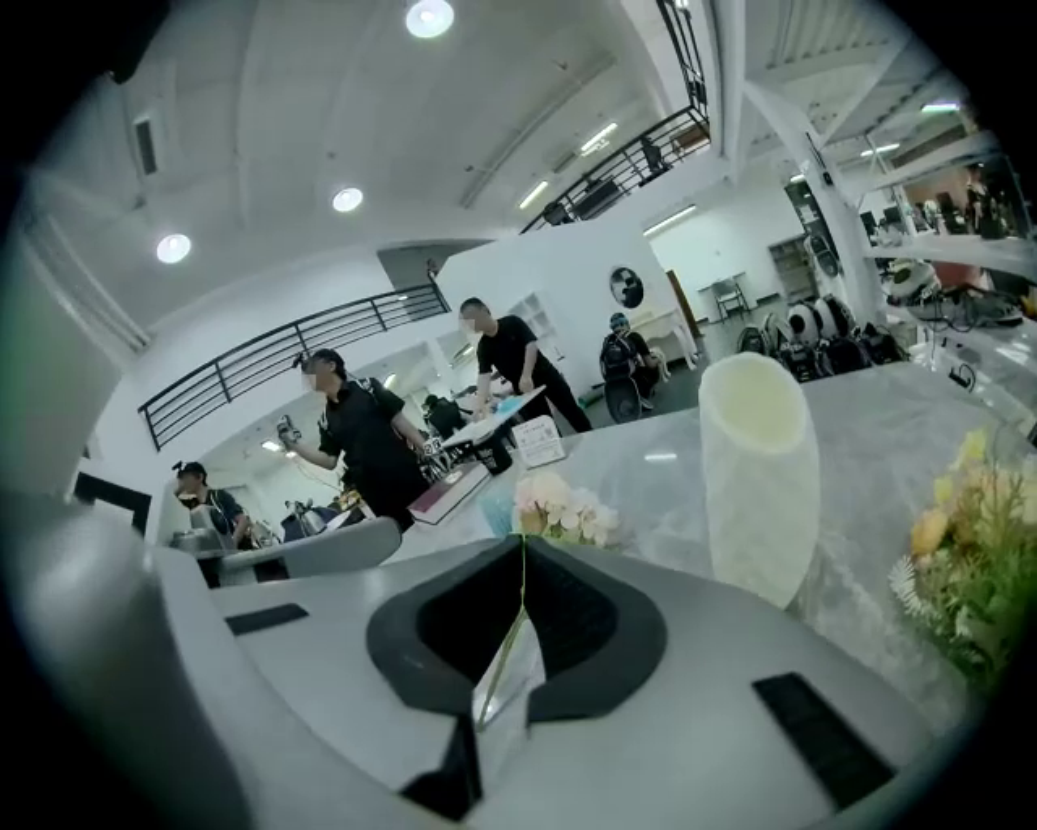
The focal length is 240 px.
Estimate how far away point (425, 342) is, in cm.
459.0
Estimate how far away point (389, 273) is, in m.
4.53
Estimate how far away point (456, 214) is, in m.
5.48
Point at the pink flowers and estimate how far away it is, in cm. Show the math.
Pixel: (561, 513)
Opposite edges: (516, 497), (618, 517)
Size in pixels = sqrt((618 - 516)^2 + (517 - 497)^2) = 104 px
Actual size: about 11.6 cm
Distance from the camera = focal length * actual size / size in pixels = 240 * 11.6 / 104 = 26.8 cm
